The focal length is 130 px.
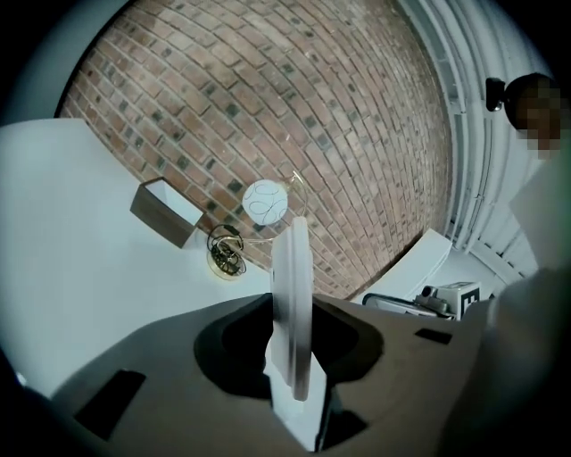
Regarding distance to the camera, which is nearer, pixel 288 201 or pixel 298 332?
pixel 298 332

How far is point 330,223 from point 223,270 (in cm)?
50.9

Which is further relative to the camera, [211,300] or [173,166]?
[173,166]

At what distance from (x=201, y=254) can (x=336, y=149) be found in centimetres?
63.4

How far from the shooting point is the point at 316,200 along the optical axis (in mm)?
561

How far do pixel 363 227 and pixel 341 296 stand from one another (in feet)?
2.344

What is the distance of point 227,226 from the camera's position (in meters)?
0.448

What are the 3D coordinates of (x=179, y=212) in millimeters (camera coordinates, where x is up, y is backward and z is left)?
(48, -394, 364)

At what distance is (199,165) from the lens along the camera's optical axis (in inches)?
15.21

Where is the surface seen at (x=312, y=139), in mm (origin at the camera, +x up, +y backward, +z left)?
(316, -434, -98)

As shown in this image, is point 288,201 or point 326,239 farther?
point 326,239

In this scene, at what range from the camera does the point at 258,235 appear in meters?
0.574

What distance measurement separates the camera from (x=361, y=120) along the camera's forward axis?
1.386 feet

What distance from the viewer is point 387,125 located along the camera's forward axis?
1.469 ft

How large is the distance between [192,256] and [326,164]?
1.916ft

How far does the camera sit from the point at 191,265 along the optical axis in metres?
0.350

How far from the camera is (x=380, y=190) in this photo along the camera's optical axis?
0.618 metres

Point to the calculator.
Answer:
(293, 303)
